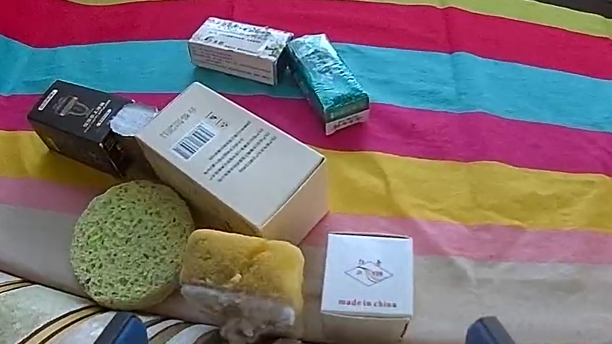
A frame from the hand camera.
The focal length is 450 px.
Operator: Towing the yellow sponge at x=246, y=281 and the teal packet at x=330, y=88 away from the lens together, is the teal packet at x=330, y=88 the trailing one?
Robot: no
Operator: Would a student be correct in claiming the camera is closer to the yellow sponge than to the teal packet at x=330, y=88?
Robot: yes
